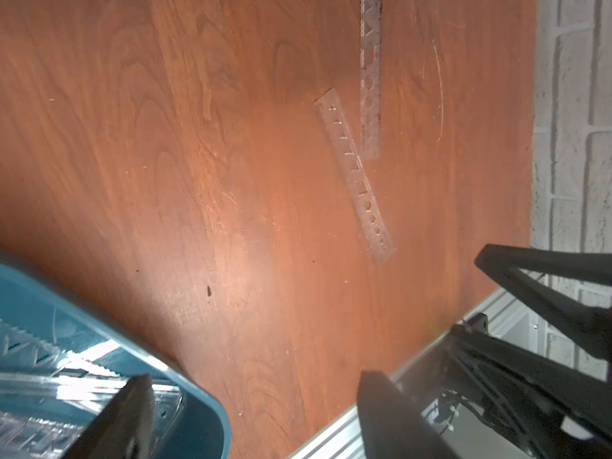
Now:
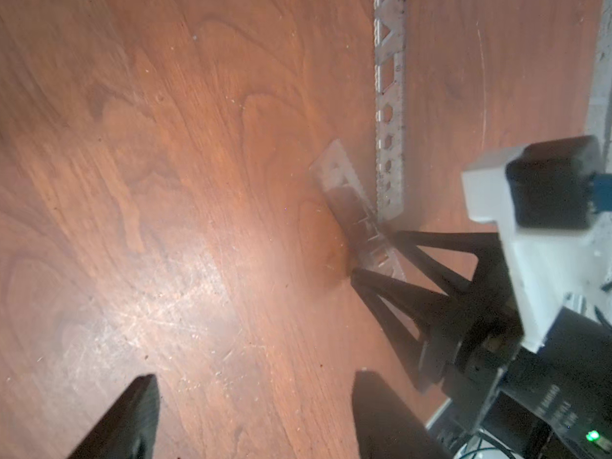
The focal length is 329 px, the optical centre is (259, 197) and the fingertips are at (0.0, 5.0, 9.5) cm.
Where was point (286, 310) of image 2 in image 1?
[292, 201]
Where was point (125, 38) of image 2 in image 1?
out of view
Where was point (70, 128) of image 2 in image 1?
[186, 34]
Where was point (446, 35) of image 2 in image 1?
[410, 42]
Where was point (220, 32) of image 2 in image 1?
[269, 4]
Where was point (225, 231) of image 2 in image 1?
[259, 126]
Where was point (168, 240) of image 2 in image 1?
[225, 118]
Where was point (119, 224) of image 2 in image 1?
[200, 99]
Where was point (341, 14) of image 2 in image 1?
[340, 11]
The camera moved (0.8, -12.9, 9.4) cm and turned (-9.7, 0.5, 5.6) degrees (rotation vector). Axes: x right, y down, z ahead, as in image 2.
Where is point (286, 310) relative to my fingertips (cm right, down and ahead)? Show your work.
In image 1: (292, 201)
Lens distortion: small
Without the rotation = (292, 201) rotated by (9.7, -0.5, -5.6) degrees = (287, 142)
Parallax in y = 142 - 310 = -168 px
Pixels from centre = 142 - 197 = -55 px
Depth = (focal length * move down - pixels from centre * move ahead) / parallax = (329 * (-12.9) - (-55) * 9.4) / (-168) = (-4244.1 - (-517)) / (-168) = -3727.1 / (-168) = 22.2 cm
Right of the camera: about 1.8 cm
Down from the camera: about 7.1 cm
From the fingertips = (right, down, depth) - fingertips = (1.8, 7.1, 22.2) - (0.0, 5.0, 9.5) = (1.8, 2.1, 12.7) cm
Between the fingers? no
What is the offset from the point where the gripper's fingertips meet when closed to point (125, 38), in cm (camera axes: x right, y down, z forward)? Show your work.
In image 1: out of view, so can't triangulate
Estimated depth: about 14.5 cm
Right of the camera: about -5.9 cm
Down from the camera: about -6.6 cm
From the fingertips = (right, down, depth) - fingertips = (-5.9, -6.6, 14.5) - (0.0, 5.0, 9.5) = (-5.9, -11.6, 5.0) cm
Between the fingers? no
